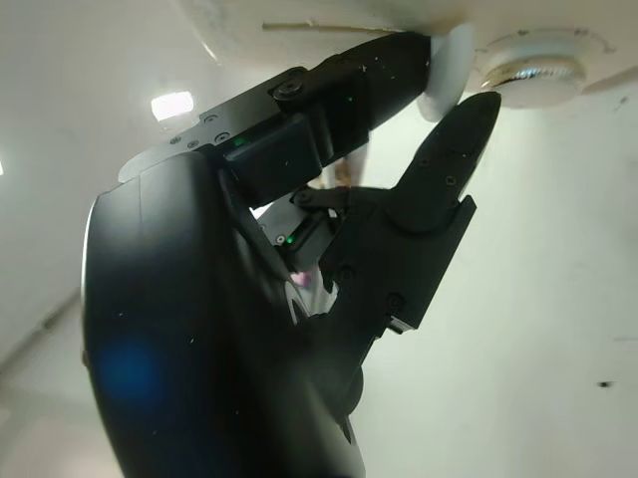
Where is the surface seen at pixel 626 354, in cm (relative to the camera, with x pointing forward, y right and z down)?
(8.3, 9.2, 3.6)

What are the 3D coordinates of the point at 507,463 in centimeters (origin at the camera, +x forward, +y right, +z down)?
(12.5, 8.5, 10.0)

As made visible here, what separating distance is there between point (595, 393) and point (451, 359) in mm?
88

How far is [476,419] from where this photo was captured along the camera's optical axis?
0.149 m

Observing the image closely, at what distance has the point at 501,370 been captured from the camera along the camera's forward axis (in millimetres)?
134

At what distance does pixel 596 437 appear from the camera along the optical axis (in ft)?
0.290

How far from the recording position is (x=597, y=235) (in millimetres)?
95

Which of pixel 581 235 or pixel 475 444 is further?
pixel 475 444

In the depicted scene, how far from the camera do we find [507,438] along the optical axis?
0.127 meters

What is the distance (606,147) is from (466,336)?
4.35 inches

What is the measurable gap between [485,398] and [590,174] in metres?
0.110

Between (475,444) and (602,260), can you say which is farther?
(475,444)

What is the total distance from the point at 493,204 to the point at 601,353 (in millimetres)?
77

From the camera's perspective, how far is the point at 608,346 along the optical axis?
0.089 m

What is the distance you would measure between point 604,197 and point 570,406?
72 mm

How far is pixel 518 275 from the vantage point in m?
0.128

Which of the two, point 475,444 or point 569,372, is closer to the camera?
point 569,372

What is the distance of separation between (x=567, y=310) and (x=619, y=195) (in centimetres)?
4.2

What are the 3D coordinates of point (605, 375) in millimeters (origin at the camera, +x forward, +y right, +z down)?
(88, 91, 45)

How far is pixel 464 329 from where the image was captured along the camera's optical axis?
165 millimetres

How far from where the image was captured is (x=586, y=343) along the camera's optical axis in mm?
96
